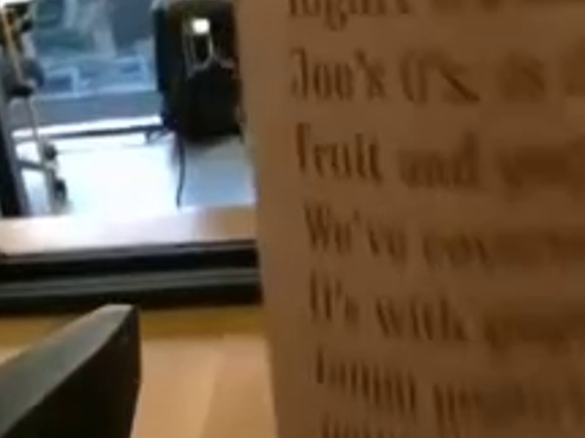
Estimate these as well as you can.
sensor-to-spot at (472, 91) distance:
5.5 centimetres.
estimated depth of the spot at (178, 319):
66.1 centimetres.
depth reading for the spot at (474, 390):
6.1 centimetres.
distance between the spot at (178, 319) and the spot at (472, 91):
61.9 centimetres.
